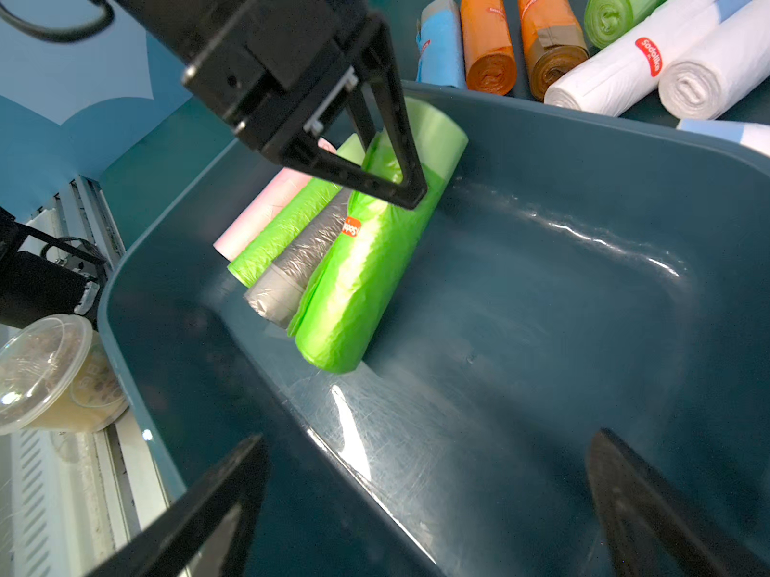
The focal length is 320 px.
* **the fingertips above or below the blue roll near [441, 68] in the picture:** Below.
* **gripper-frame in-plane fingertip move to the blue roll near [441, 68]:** Right by 0.018 metres, then up by 0.113 metres.
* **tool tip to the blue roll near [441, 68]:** 0.307 metres.
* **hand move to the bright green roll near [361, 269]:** Left by 0.033 metres, then up by 0.014 metres, then forward by 0.093 metres.
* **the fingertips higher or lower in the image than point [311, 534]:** Higher.
